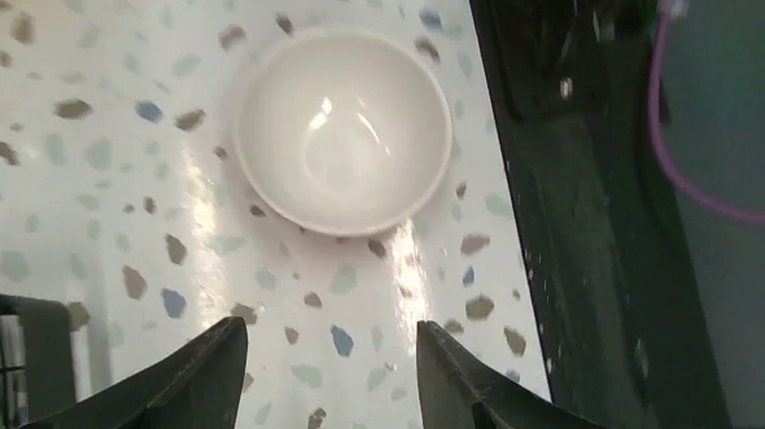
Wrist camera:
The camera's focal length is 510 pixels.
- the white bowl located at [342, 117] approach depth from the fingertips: 0.201 meters
